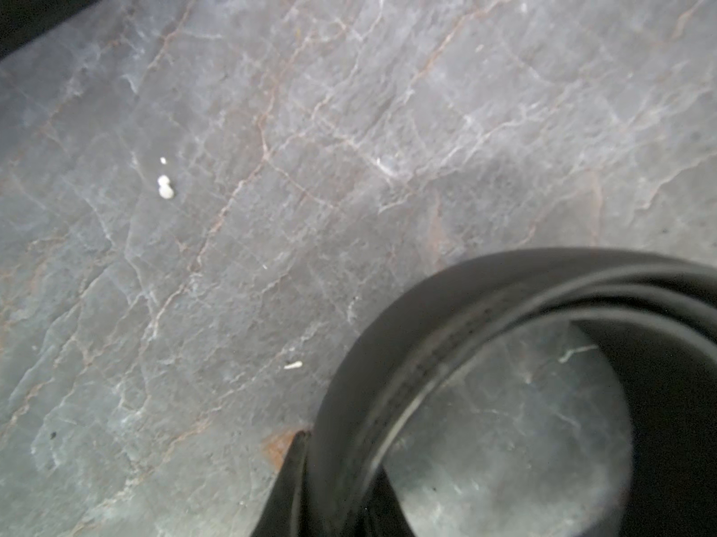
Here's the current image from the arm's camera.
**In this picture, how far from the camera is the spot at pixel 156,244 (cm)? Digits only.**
8.8

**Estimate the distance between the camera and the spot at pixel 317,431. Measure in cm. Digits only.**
8.0

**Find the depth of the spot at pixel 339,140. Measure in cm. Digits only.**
9.1

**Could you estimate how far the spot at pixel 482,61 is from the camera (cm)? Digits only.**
9.4

